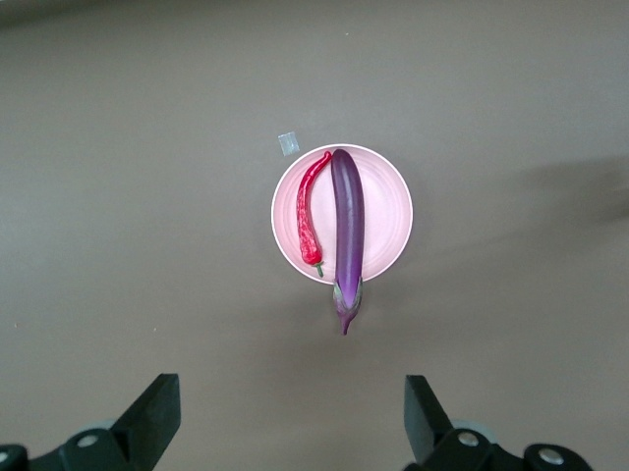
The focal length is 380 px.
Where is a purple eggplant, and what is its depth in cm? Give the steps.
Location: (346, 179)
Edges: (347, 152), (350, 322)
Size in pixels = √((350 − 347)² + (322 − 152)²) = 170 px
Physical size ≈ 23.5 cm
Distance = focal length × physical size ÷ size in pixels = 380 × 23.5 ÷ 170 = 52.5 cm
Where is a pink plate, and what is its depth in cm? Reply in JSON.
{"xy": [387, 196], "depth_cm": 54.4}
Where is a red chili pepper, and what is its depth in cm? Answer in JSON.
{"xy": [309, 244], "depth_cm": 53.4}
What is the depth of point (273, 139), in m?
0.55
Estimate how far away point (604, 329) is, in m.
0.55
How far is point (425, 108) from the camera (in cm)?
54.0
